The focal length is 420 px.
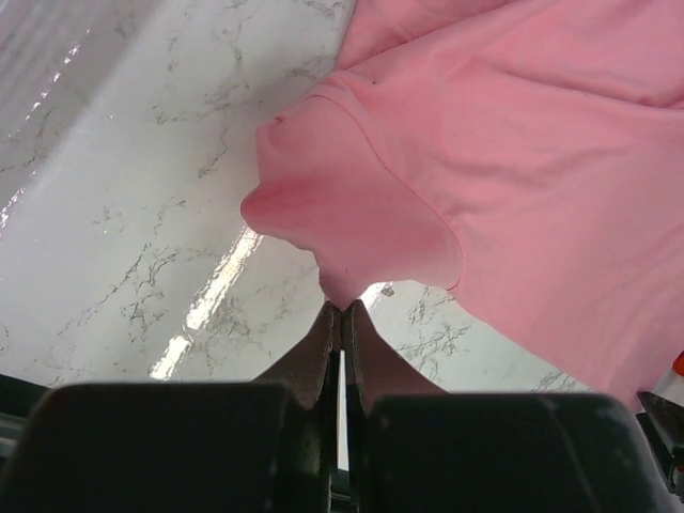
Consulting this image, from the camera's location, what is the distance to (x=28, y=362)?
210 millimetres

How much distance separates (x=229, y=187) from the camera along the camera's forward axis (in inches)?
8.85

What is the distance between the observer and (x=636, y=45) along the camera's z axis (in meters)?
0.32

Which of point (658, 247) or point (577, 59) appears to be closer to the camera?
point (577, 59)

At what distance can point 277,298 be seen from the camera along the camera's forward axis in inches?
10.17

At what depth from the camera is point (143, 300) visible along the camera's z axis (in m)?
0.23

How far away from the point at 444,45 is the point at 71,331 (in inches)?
9.97

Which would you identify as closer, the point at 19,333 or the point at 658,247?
the point at 19,333

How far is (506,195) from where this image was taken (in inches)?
12.16

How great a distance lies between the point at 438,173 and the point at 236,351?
0.17 meters

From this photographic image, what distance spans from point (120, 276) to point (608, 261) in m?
0.40

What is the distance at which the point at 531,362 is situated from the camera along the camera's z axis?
0.39m

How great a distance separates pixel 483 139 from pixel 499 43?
0.06 metres

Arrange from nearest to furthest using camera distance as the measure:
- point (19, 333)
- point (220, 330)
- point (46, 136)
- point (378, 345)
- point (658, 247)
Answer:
point (378, 345), point (46, 136), point (19, 333), point (220, 330), point (658, 247)

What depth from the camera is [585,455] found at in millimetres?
30

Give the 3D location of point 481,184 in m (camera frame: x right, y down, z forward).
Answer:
(0.094, -0.052, 0.296)

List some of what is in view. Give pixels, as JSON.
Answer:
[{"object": "pink sleeve", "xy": [353, 226]}]

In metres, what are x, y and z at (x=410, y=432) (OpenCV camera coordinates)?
(0.005, 0.013, 0.032)
